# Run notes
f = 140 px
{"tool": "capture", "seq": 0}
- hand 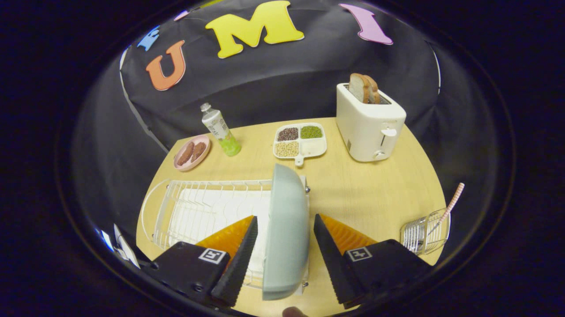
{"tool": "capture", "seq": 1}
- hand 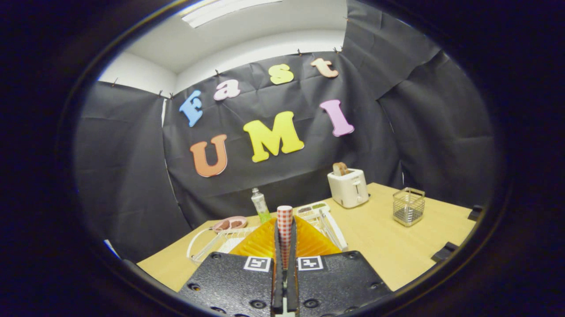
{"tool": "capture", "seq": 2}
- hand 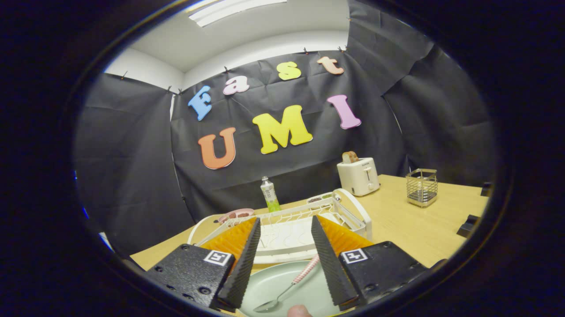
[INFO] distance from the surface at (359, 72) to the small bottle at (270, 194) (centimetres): 127
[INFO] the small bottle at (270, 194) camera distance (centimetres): 62
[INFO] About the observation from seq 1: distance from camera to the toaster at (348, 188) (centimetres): 55
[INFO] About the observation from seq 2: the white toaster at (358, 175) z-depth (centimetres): 54
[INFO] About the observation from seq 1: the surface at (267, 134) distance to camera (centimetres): 90
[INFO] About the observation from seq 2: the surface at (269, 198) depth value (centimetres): 62
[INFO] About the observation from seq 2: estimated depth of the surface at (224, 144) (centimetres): 92
